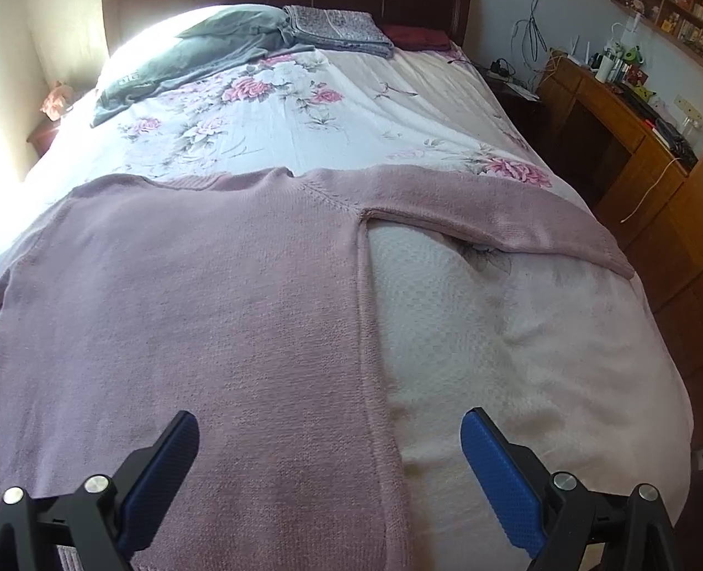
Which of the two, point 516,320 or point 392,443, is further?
point 516,320

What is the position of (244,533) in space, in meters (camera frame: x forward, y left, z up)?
(0.164, 0.066, -0.156)

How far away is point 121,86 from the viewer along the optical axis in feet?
2.519

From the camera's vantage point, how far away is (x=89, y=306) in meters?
0.258

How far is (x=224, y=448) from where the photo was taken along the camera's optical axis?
190mm

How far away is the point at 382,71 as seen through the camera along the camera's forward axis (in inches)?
39.15

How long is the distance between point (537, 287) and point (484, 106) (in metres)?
0.939

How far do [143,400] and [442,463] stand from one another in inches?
8.68

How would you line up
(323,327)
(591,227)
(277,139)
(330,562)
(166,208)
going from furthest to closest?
1. (277,139)
2. (591,227)
3. (166,208)
4. (323,327)
5. (330,562)

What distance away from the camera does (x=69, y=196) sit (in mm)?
354

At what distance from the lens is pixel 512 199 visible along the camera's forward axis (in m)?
0.421

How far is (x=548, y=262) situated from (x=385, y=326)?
26.8cm

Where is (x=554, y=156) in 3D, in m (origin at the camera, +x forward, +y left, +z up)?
(1.797, -1.317, 0.862)

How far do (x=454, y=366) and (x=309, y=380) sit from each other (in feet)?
0.349

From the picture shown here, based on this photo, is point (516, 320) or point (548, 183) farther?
point (548, 183)

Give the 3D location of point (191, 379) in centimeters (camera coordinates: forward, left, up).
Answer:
(21.8, 11.5, -6.7)

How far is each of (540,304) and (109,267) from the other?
474 mm

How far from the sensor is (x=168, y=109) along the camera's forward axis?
81.4cm

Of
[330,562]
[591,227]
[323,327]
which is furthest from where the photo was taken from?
[591,227]

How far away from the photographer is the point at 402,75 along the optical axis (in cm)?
101.2

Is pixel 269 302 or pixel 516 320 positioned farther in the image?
pixel 516 320

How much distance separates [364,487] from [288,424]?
2.47 inches

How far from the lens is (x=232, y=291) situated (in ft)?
0.856
